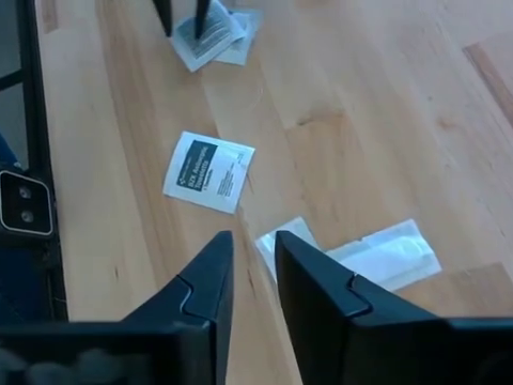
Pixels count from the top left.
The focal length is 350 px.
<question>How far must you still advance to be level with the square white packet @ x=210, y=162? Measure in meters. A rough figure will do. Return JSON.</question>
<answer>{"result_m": 0.15}</answer>
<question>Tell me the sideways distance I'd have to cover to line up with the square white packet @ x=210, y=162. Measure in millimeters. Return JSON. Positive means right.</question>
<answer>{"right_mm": -24}</answer>
